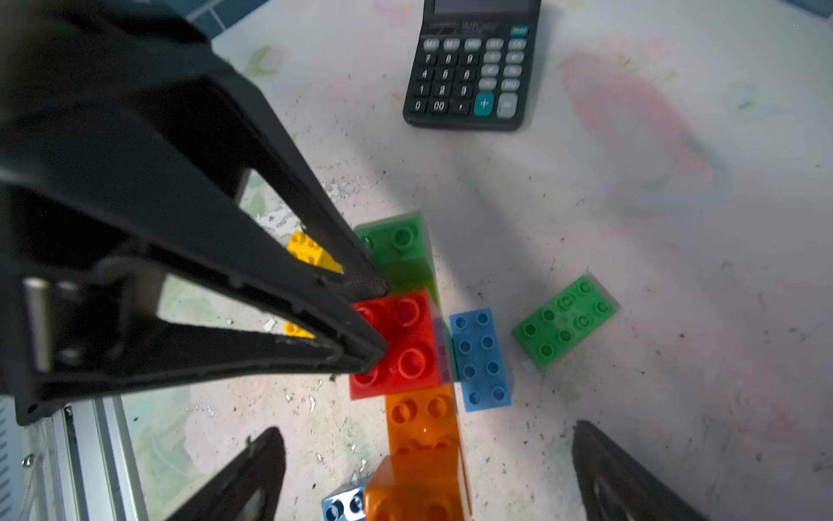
Query: If the red brick at (405, 343) stays put, which way does the green oblong brick at (564, 321) go to reach it, right or left?
Result: Left
Query: In this image, which way should the gripper move vertically to get farther from the red brick at (405, 343)? Answer up or down.
Result: Down
Query: What lateral direction in this image must the blue oblong brick at (479, 359) travel to become aligned with the gripper?
Result: Left
Query: hey, quick one: if someone slid the red brick at (405, 343) over to the blue oblong brick at (479, 359), would it be getting closer to the camera or farther from it?
Result: Farther
